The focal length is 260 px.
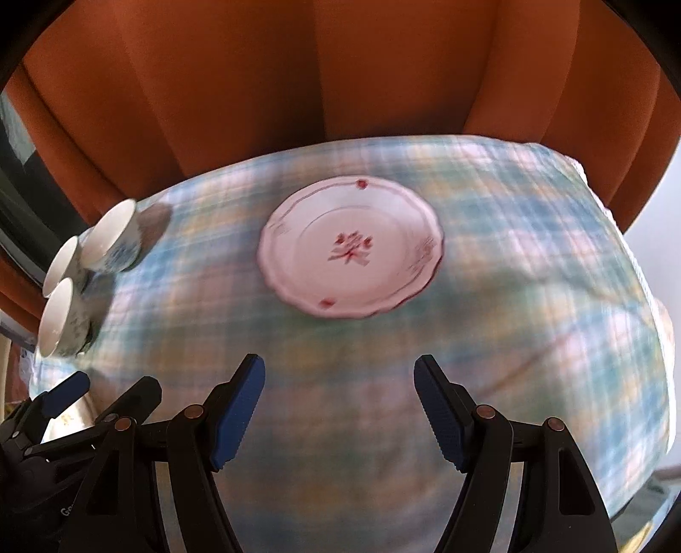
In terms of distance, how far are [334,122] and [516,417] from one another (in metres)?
0.415

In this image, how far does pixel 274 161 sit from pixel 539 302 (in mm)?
390

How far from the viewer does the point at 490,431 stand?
0.201 ft

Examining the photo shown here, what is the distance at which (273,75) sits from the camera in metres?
0.257

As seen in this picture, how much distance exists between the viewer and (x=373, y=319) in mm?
228

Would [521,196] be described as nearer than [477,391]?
No

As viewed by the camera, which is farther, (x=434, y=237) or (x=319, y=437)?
(x=434, y=237)

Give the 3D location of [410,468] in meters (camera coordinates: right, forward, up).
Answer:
(0.056, 0.164, -0.137)

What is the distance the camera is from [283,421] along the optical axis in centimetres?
19.3

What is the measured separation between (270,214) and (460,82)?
35.1 centimetres

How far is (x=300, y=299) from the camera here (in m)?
0.208

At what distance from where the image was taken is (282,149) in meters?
0.374

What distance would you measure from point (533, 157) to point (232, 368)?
540 millimetres

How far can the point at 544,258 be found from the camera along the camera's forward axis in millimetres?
233

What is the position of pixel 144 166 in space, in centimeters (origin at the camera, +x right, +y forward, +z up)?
(-34.5, 33.2, 22.3)

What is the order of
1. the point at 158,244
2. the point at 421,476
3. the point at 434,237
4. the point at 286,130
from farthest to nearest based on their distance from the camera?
the point at 286,130
the point at 158,244
the point at 434,237
the point at 421,476

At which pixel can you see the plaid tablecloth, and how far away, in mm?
(532, 272), 225 mm

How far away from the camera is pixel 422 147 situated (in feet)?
1.090

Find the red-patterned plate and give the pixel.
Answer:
[353, 247]
